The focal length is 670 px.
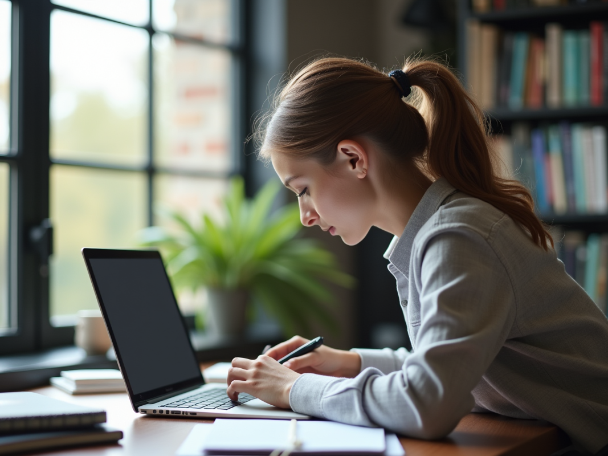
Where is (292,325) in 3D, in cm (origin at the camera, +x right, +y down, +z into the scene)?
(-4, 33, 228)

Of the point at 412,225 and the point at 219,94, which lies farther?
the point at 219,94

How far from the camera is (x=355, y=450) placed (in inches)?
34.4

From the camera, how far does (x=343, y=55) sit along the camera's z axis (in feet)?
9.84

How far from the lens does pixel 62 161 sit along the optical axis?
209cm

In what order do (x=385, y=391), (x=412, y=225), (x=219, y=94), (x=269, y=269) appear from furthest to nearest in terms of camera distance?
(x=219, y=94) → (x=269, y=269) → (x=412, y=225) → (x=385, y=391)

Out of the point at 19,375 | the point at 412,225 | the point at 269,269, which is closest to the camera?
the point at 412,225

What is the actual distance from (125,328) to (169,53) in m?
1.53

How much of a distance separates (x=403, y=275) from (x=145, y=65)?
153cm

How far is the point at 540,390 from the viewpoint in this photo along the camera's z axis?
1.08 metres

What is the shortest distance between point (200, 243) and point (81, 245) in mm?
396

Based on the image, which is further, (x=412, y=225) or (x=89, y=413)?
(x=412, y=225)

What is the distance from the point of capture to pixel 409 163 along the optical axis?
1235 mm

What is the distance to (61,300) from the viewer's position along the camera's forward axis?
7.04 ft

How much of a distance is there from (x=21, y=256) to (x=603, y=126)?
2032 mm

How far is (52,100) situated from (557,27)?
1.71 metres

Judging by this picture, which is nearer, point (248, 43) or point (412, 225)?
point (412, 225)

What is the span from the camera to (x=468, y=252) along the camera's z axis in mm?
976

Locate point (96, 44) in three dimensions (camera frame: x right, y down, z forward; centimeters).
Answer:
(-70, -62, 224)

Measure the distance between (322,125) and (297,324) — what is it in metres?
1.25

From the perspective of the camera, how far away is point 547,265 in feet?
3.58

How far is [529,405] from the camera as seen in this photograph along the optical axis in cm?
108

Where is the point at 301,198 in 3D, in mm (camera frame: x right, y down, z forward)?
(-4, -56, 1260)
